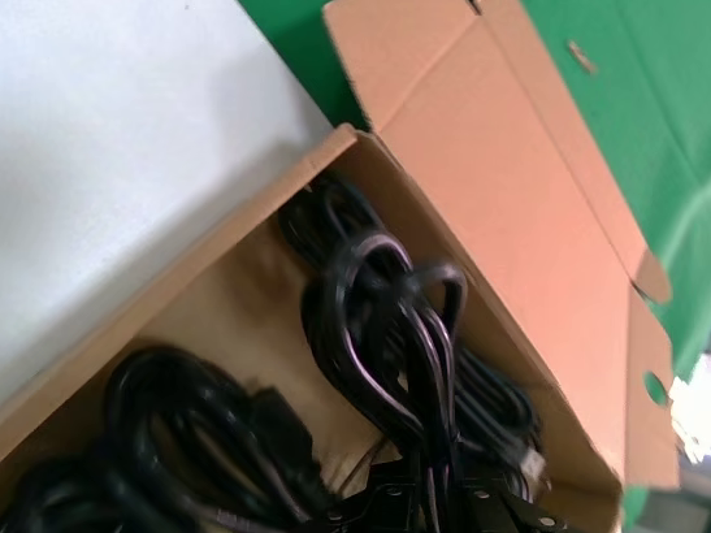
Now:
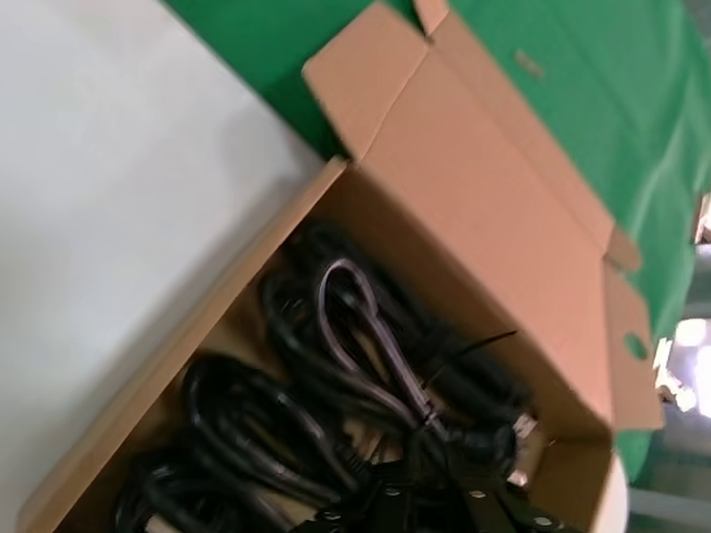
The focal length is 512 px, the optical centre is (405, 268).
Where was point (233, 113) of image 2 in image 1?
[235, 56]
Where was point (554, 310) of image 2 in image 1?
[575, 338]
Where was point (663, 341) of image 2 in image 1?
[677, 380]
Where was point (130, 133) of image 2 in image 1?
[99, 57]
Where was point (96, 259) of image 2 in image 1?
[32, 206]
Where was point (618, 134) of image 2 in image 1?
[664, 150]
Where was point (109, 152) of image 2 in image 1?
[68, 76]
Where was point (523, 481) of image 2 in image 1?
hidden
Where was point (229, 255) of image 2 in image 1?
[203, 224]
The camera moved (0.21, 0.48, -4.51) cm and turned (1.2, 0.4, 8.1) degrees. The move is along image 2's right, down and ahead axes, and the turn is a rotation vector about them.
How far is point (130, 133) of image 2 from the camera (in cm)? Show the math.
In image 1: (99, 57)
Lens distortion: small
Corrected for the turn = (99, 57) rotated by (-1.2, -0.4, -8.1) degrees = (71, 114)
Disparity in x = 71 - 130 = -59 px
Pixels from centre = 71 - 405 = -334 px
Depth = (focal length * move right - pixels from centre * move ahead) / disparity = (512 * 0.21 - (-334) * (-4.51)) / (-59) = (107.52 - 1506.34) / (-59) = -1398.82 / (-59) = 23.7 cm
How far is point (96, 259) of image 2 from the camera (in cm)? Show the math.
In image 1: (32, 206)
Lens distortion: small
Corrected for the turn = (32, 206) rotated by (-1.2, -0.4, -8.1) degrees = (23, 270)
Disparity in x = 23 - 96 = -73 px
Pixels from centre = 23 - 405 = -382 px
Depth = (focal length * move right - pixels from centre * move ahead) / disparity = (512 * 0.21 - (-382) * (-4.51)) / (-73) = (107.52 - 1722.82) / (-73) = -1615.3 / (-73) = 22.1 cm
